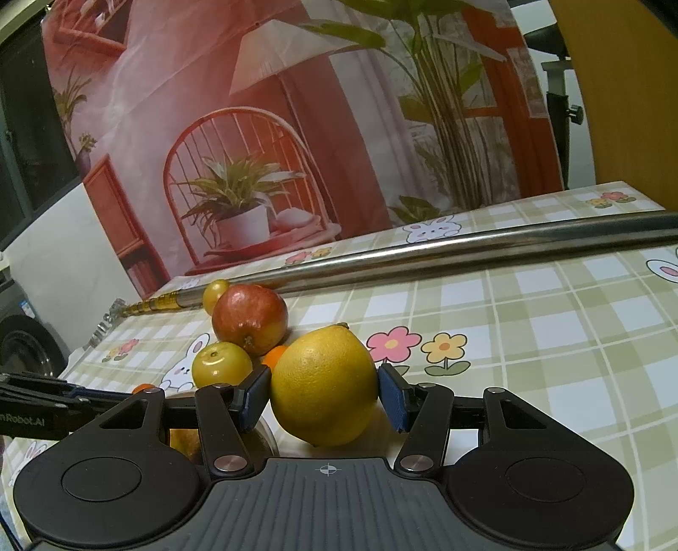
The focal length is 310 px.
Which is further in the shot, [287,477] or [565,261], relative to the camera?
[565,261]

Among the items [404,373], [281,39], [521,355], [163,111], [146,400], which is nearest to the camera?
[146,400]

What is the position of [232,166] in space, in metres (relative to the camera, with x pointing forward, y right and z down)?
(0.655, -0.209, -0.294)

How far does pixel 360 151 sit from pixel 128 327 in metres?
0.566

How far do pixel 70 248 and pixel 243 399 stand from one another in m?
1.553

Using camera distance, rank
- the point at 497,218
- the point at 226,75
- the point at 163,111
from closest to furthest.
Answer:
the point at 497,218, the point at 226,75, the point at 163,111

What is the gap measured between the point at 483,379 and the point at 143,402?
168 millimetres

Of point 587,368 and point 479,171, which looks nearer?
point 587,368

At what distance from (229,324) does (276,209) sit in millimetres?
494

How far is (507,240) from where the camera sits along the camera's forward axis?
237mm

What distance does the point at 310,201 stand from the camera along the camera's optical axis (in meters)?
0.667

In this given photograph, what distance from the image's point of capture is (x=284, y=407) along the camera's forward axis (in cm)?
12.6

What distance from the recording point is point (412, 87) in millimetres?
483

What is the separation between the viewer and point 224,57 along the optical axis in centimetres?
51.4

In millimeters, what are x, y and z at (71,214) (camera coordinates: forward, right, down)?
(1071, -1153, -375)

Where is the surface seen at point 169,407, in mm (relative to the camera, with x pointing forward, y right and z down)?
(84, -47, 34)

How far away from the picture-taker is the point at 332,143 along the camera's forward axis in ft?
1.918

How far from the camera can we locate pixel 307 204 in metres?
0.671

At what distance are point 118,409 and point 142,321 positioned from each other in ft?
1.707

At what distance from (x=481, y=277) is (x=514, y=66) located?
19.56 inches

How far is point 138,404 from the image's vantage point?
0.257 feet

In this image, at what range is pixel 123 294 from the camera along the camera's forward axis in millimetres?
1249

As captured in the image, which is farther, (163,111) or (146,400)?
(163,111)
